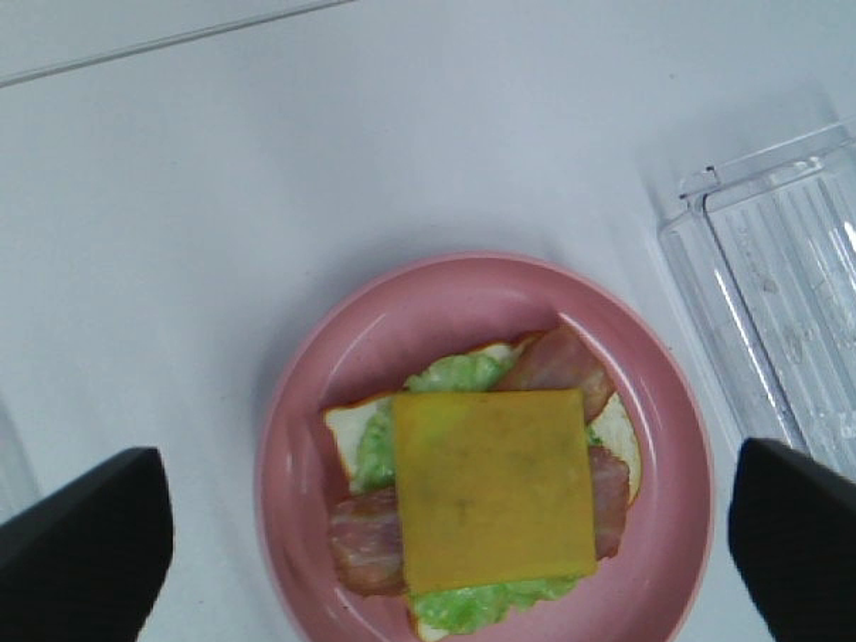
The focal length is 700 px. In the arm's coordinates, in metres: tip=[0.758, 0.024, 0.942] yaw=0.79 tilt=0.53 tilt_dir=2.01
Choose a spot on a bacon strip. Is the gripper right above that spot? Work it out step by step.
Bacon strip: at (556, 362)
Spot straight below the gripper: (353, 435)
Error right in the picture ≈ 0.090 m
Error up in the picture ≈ 0.034 m
Picture right, in the arm's axes = (cos(yaw), sin(yaw)) = (cos(0.79), sin(0.79)) = (0.704, 0.710)
Picture up, in the arm's axes = (-sin(yaw), cos(yaw)) = (-0.710, 0.704)
Move = error right × picture right + error up × picture up = 0.090 × (0.704, 0.710) + 0.034 × (-0.710, 0.704) = (0.039, 0.088) m
New position = tip + move = (0.758, 0.024) + (0.039, 0.088) = (0.797, 0.112) m
Length of the move = √(0.039² + 0.088²) = 0.096 m
Lined up (within 0.02 m)? 0.096 ≥ 0.02, so no
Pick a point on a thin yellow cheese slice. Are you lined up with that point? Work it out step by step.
Thin yellow cheese slice: at (492, 464)
Spot straight below the gripper: (353, 435)
Error right in the picture ≈ 0.057 m
Error up in the picture ≈ -0.009 m
Picture right, in the arm's axes = (cos(yaw), sin(yaw)) = (cos(0.79), sin(0.79)) = (0.704, 0.710)
Picture up, in the arm's axes = (-sin(yaw), cos(yaw)) = (-0.710, 0.704)
Move = error right × picture right + error up × picture up = 0.057 × (0.704, 0.710) + (-0.009) × (-0.710, 0.704) = (0.047, 0.034) m
New position = tip + move = (0.758, 0.024) + (0.047, 0.034) = (0.805, 0.058) m
Length of the move = √(0.047² + 0.034²) = 0.058 m
Lined up (within 0.02 m)? 0.058 ≥ 0.02, so no
